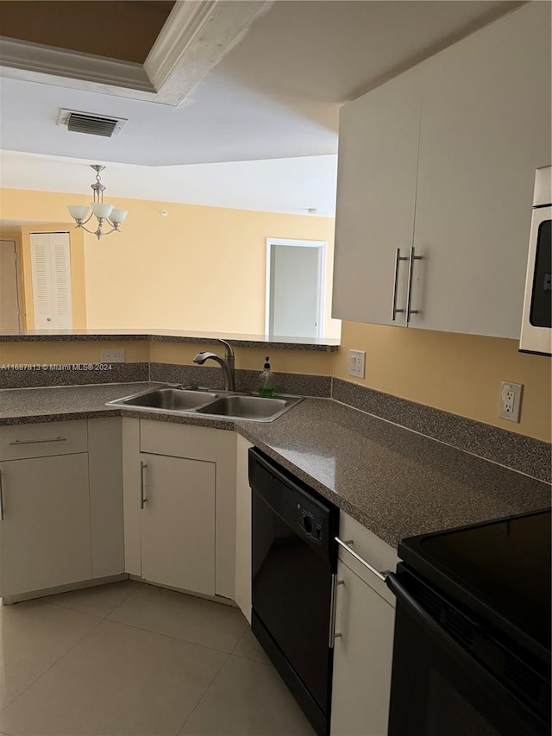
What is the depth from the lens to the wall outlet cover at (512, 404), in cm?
156.2
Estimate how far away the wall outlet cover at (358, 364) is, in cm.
235.2
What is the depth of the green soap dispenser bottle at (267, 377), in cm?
253.7
